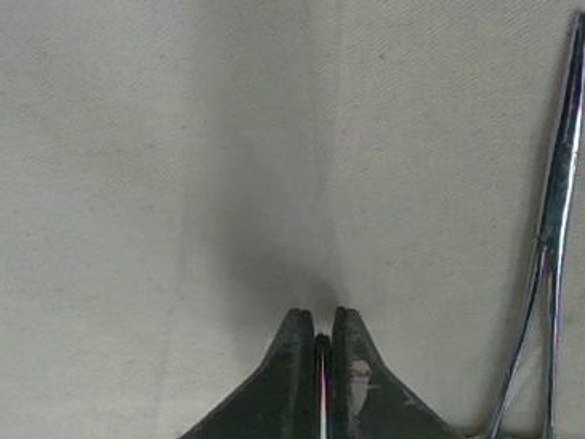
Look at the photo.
Relative to the camera, the spot at pixel (x=151, y=4) sits at a depth of 124 millimeters.
Depth comparison of the spot at pixel (x=528, y=154) and the spot at pixel (x=330, y=306): the farther is the spot at pixel (x=330, y=306).
The camera is separated from the spot at pixel (x=56, y=205) by 145 millimeters.
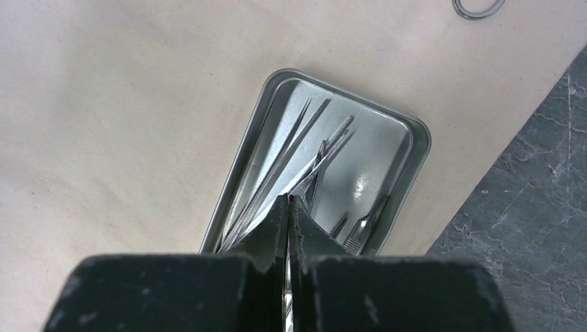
Relative to the camera, the spot at pixel (x=518, y=52) sits at a depth of 157 millimeters.
The camera is separated from the spot at pixel (x=342, y=36) by 166 millimeters.
